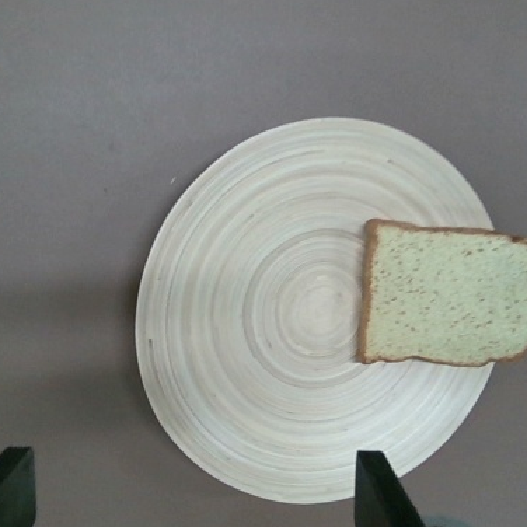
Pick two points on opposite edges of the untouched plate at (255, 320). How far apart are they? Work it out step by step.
Actual span ≈ 29.7 cm
Opposite edges: (311, 119), (315, 502)
Apparent span = √((315 − 311)² + (502 − 119)²) = 383 px
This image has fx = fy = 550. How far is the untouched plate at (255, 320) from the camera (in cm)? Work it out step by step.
Distance from the camera = focal length × actual span ÷ apparent span = 550 × 29.7 ÷ 383 = 42.7 cm
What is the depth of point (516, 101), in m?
0.46
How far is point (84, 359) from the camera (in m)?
0.41
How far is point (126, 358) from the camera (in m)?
0.42
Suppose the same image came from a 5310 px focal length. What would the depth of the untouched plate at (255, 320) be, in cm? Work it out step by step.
Distance from the camera = focal length × actual span ÷ apparent span = 5310 × 29.7 ÷ 383 = 411.8 cm
